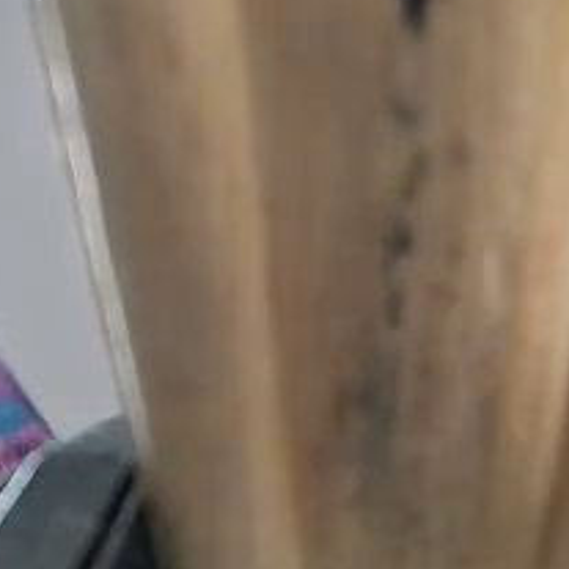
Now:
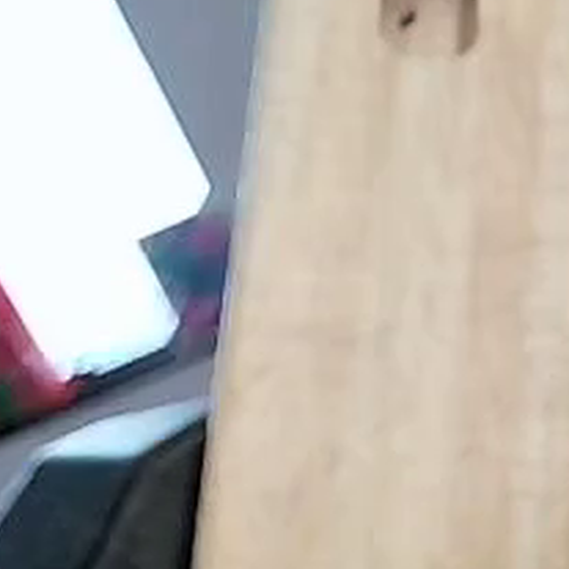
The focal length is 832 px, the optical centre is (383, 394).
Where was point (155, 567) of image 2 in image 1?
on the gripper
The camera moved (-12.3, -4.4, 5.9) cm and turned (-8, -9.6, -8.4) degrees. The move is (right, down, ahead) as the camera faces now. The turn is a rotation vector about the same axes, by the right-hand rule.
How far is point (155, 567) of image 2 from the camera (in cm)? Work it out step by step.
Match in image 1: it moves with the camera, so can't triangulate
Estimated depth ≈ 7.0 cm
